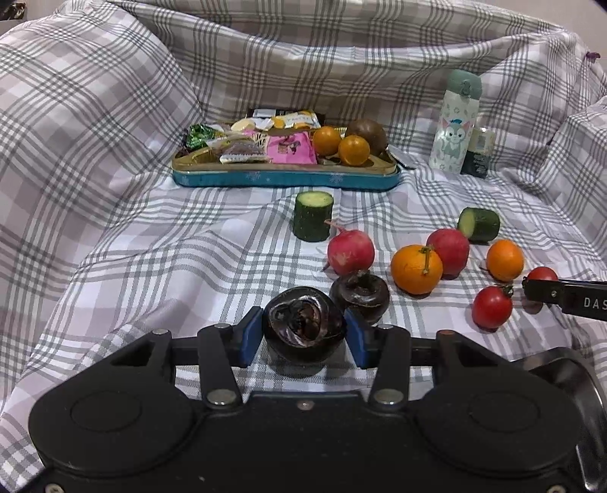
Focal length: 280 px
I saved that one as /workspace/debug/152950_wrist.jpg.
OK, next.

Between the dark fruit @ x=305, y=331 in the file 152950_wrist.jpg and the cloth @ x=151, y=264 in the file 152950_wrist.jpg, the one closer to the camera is the dark fruit.
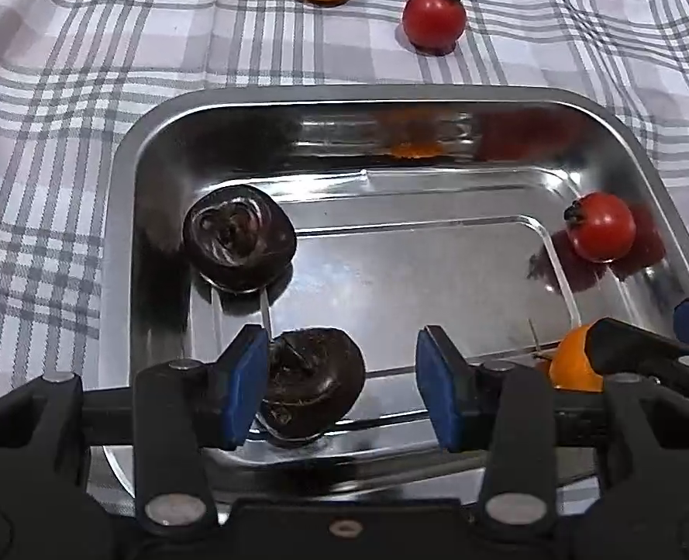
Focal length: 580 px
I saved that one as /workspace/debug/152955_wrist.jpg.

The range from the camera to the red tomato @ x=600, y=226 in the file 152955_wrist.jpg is 24.9 centimetres.
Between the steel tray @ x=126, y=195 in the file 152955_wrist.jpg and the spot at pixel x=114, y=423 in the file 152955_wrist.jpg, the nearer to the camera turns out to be the spot at pixel x=114, y=423 in the file 152955_wrist.jpg.
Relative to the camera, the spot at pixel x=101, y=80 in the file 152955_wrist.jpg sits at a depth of 25.2 centimetres.
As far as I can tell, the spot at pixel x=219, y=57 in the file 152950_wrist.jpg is 38.9 centimetres from the camera.
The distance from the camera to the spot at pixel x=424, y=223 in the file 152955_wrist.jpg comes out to 26.6 centimetres.
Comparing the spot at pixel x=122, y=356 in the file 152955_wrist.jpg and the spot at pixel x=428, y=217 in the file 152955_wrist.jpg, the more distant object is the spot at pixel x=428, y=217 in the file 152955_wrist.jpg.
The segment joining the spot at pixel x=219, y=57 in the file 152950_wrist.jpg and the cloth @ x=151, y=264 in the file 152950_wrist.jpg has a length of 39.2 centimetres.
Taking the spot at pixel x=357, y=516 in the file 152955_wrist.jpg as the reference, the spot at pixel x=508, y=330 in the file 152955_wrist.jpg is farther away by 18.4 centimetres.
